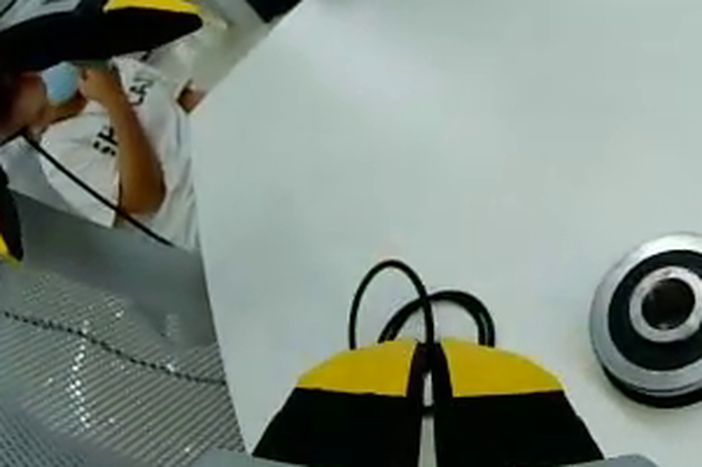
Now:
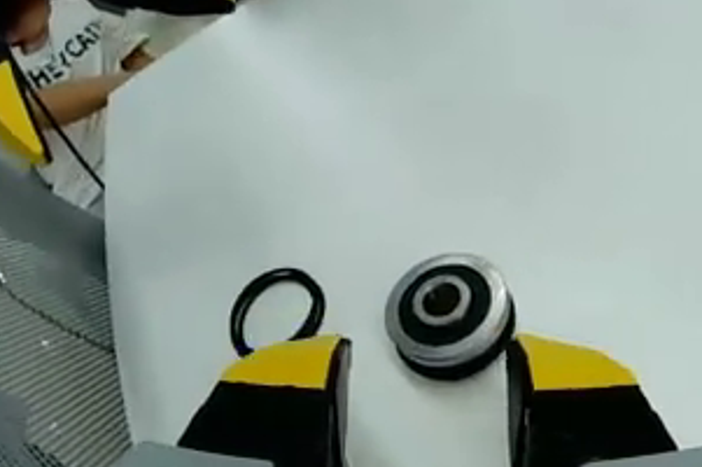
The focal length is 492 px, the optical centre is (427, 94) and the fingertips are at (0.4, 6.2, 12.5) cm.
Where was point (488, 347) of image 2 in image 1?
out of view
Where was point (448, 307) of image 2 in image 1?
[679, 314]
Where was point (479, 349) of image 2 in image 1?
out of view
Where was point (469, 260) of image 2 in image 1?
[689, 240]
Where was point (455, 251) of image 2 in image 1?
[653, 228]
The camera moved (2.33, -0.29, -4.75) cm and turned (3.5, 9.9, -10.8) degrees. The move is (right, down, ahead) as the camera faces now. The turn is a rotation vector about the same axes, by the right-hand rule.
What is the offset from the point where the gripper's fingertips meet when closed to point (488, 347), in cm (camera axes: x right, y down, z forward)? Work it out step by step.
In image 1: out of view, so can't triangulate
Depth: about 13.7 cm
Right of the camera: about 1.9 cm
Down from the camera: about 7.8 cm
From the fingertips = (right, down, depth) - fingertips = (1.9, 7.8, 13.7) - (0.4, 6.2, 12.5) = (1.5, 1.6, 1.2) cm
Between the fingers? maybe
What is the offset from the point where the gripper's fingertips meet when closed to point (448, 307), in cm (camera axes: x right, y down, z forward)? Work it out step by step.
In image 1: (679, 314)
Lens distortion: too large to triangulate
Depth: about 14.7 cm
Right of the camera: about 0.7 cm
Down from the camera: about 6.8 cm
From the fingertips = (right, down, depth) - fingertips = (0.7, 6.8, 14.7) - (0.4, 6.2, 12.5) = (0.3, 0.6, 2.2) cm
Between the fingers? no
